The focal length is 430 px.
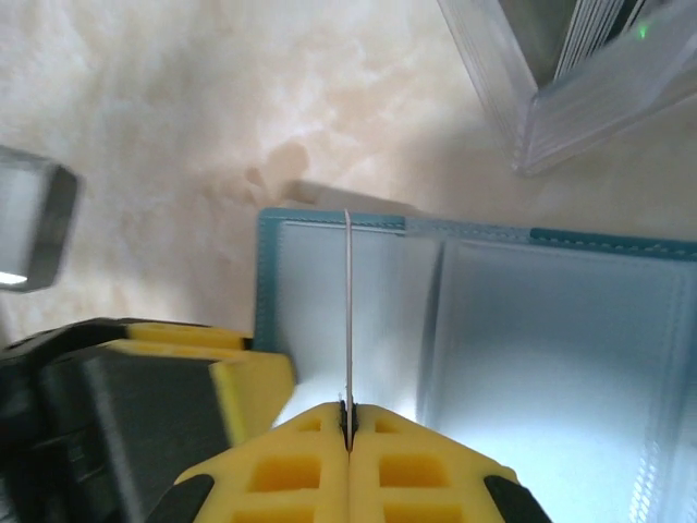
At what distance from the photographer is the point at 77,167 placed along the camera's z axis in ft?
1.05

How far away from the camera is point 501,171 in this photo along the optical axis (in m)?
0.13

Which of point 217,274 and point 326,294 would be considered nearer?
point 326,294

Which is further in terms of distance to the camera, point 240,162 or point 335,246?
point 240,162

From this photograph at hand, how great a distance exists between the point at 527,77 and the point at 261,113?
113 mm

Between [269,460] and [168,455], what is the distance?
75mm

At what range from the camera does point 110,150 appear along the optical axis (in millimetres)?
284

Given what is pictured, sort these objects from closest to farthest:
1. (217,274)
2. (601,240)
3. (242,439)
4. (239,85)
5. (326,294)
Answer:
1. (601,240)
2. (242,439)
3. (326,294)
4. (239,85)
5. (217,274)

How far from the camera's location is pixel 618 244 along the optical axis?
110mm

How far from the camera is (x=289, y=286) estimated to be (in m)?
0.16

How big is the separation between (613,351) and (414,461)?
7.4 cm

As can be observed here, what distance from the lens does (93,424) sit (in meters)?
0.12

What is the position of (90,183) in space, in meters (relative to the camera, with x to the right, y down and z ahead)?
(-0.186, -0.060, 0.306)

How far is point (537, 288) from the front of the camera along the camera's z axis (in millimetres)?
123

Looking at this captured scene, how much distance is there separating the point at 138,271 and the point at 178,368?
17.0 cm

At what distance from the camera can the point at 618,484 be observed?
0.11 metres

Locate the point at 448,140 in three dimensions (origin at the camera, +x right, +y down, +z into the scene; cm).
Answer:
(3.2, -4.0, 13.6)

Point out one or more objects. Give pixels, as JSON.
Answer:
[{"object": "clear plastic box", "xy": [566, 87]}]
